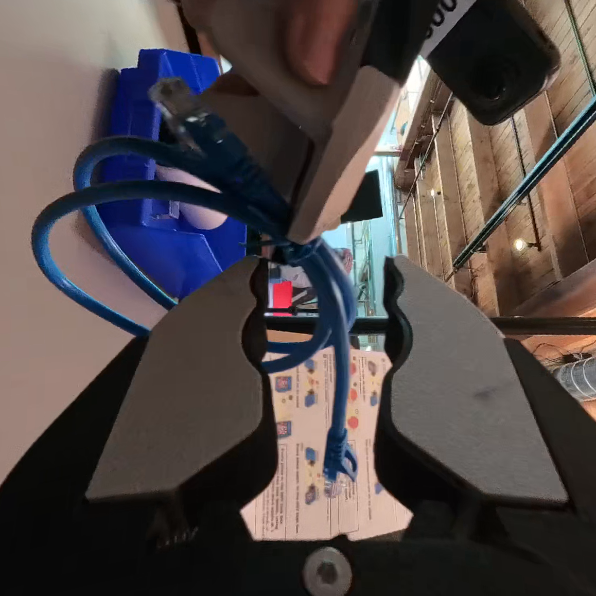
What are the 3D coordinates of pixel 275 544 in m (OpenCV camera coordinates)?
(-0.002, 0.031, 0.055)

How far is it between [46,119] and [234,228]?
0.37 meters

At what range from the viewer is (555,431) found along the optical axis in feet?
0.23

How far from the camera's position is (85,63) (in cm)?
38.4

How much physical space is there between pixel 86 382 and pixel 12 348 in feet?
0.34

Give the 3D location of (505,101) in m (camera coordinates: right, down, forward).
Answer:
(0.104, -0.098, 0.196)

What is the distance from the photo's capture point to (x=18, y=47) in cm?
29.6

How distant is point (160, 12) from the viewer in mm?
581

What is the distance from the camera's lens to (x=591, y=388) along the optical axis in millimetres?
2453

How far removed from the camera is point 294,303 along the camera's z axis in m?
2.40

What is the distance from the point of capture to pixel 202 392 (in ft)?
0.27

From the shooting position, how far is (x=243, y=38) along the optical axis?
11.7 cm

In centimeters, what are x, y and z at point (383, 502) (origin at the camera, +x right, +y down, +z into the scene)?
(14.0, 32.0, 65.6)

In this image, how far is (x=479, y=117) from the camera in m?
0.21

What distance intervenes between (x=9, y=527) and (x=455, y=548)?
0.06m
